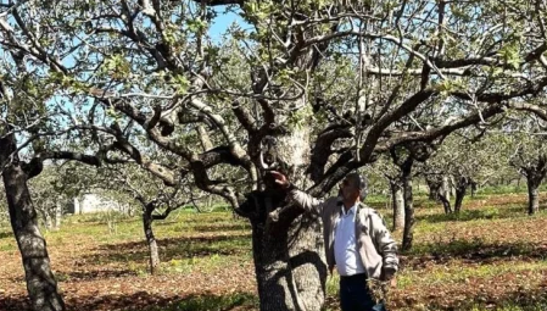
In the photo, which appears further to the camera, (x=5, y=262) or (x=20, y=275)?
(x=5, y=262)

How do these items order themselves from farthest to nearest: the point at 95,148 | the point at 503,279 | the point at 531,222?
1. the point at 531,222
2. the point at 503,279
3. the point at 95,148

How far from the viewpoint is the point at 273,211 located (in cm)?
620

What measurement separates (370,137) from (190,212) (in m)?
56.7

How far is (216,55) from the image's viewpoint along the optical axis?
4.87m

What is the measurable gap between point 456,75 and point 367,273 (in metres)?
2.19

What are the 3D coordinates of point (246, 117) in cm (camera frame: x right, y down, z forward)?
(-27, -38, 605)

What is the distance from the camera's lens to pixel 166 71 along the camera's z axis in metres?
4.39

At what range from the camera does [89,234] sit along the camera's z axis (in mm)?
41931

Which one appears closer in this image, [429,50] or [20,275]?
[429,50]

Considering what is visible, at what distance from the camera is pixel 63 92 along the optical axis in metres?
4.77

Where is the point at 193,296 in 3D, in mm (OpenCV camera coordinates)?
(-1656, 2921, 12093)

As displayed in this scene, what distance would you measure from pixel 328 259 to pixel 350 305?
0.51 m

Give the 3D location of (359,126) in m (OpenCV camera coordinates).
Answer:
(0.81, -0.27, 5.50)

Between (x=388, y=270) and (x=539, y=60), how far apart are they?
7.51ft

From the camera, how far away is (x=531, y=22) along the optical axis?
576 centimetres

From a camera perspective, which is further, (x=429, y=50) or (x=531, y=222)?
(x=531, y=222)

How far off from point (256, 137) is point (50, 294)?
5.17 m

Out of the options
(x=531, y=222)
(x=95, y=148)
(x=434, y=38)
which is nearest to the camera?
(x=434, y=38)

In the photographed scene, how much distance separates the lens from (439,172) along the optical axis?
72.7ft

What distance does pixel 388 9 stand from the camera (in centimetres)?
513

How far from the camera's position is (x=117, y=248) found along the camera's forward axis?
2908cm

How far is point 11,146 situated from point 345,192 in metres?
5.46
